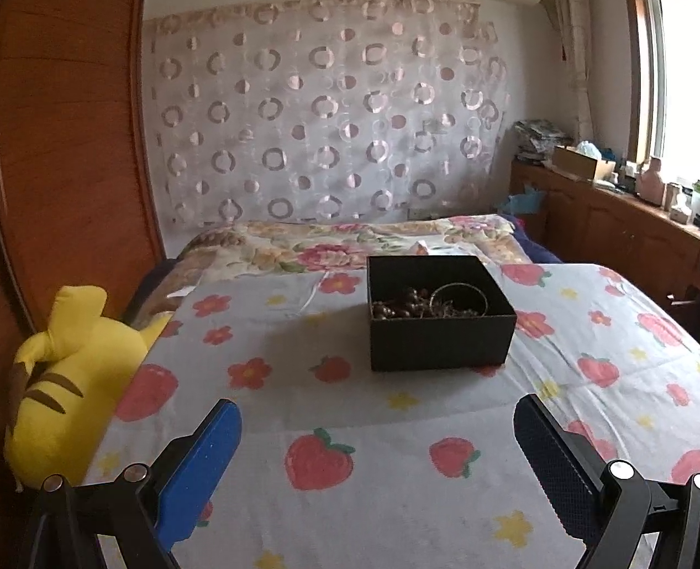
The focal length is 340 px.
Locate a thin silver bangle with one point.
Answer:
(458, 297)

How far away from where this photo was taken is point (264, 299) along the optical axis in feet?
1.375

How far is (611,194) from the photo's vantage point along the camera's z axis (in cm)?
125.0

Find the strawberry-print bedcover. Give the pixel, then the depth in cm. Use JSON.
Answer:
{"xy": [369, 481], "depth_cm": 19.8}

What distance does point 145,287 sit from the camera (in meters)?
1.011

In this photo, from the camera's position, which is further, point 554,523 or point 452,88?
point 452,88

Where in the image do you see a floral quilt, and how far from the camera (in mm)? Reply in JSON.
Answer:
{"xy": [358, 244], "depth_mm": 1306}

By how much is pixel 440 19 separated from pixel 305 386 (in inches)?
89.55

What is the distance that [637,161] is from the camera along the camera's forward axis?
1.343 m

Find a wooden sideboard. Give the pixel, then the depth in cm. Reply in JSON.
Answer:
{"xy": [656, 238], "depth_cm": 98.4}

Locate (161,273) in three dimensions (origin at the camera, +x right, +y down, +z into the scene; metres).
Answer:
(-0.683, -0.048, 1.097)

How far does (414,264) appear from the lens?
374 mm

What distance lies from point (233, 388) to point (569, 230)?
189.4 cm

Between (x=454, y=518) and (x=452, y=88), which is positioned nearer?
(x=454, y=518)

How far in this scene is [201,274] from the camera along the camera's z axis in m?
1.022

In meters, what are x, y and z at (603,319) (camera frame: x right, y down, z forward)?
(0.314, 0.039, 0.338)

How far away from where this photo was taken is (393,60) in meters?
1.731

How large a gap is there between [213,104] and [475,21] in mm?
1727

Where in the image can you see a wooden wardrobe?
(48, 149)

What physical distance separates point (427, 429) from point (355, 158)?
1.991m

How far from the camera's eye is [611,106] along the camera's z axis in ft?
4.644

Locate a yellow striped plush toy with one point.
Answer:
[70, 380]
